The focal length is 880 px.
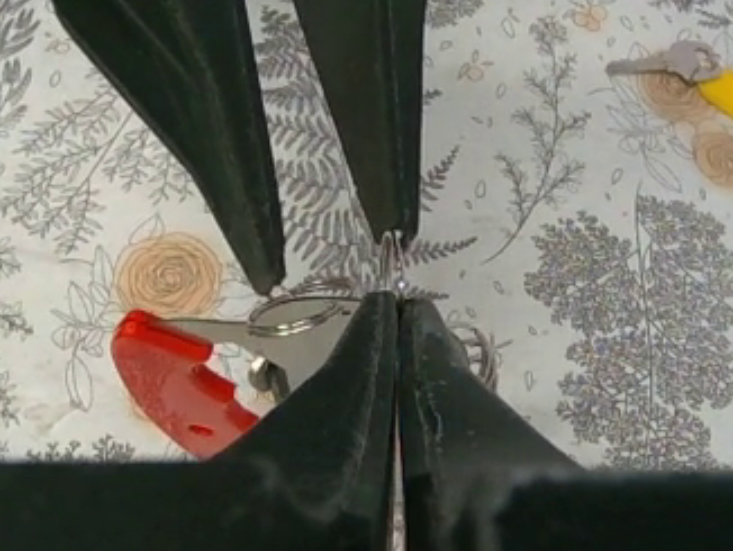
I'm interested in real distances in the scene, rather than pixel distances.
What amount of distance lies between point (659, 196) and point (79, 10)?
26.0 cm

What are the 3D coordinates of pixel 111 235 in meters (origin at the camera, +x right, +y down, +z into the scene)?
(-0.097, -0.016, 0.341)

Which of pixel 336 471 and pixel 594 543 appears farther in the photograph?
pixel 336 471

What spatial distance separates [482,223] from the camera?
35.2cm

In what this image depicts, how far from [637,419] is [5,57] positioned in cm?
29.4

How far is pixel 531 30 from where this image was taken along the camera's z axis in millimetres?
394

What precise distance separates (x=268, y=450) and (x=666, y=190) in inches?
12.36

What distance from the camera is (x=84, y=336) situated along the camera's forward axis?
32.4cm

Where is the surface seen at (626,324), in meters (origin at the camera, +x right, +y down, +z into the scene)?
(0.100, 0.019, 0.338)

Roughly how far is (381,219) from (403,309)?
0.033m

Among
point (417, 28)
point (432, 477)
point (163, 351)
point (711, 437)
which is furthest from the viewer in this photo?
point (711, 437)

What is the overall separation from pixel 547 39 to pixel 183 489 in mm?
387

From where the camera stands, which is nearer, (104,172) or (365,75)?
(365,75)

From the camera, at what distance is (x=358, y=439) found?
88mm

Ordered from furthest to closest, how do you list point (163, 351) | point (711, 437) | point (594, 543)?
point (711, 437)
point (163, 351)
point (594, 543)

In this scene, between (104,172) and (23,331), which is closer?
(23,331)

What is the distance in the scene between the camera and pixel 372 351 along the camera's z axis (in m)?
0.117

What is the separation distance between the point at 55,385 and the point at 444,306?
14.3 centimetres

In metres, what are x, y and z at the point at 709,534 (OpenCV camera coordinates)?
(0.013, 0.010, 0.033)

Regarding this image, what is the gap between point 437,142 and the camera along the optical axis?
0.366 m

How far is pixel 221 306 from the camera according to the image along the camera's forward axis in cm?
33.1

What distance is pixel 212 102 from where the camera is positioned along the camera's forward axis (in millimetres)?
144

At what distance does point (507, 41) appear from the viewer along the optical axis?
391 millimetres
